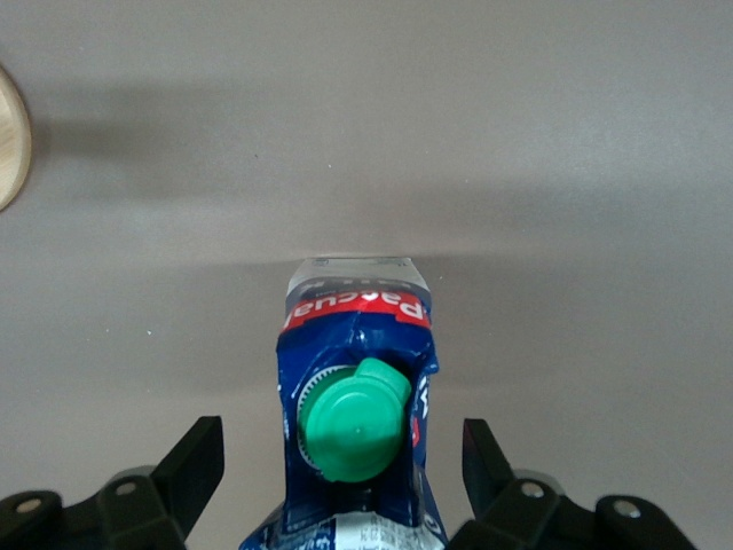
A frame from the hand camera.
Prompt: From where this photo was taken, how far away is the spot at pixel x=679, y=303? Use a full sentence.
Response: From where the picture was taken, the spot at pixel x=679, y=303 is about 330 millimetres away.

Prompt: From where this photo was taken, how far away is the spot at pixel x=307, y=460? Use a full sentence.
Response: From where the picture was taken, the spot at pixel x=307, y=460 is about 130 millimetres away.

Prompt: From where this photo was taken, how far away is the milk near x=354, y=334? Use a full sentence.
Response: From where the picture was taken, the milk near x=354, y=334 is about 137 millimetres away.

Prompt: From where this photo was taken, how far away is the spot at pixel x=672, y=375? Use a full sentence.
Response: From where the picture was taken, the spot at pixel x=672, y=375 is about 344 millimetres away.

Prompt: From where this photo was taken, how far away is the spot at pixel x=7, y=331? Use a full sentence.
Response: From where the picture was taken, the spot at pixel x=7, y=331 is about 317 millimetres away.

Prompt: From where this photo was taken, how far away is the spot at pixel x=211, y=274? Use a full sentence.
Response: From where the picture was taken, the spot at pixel x=211, y=274 is about 313 millimetres away.

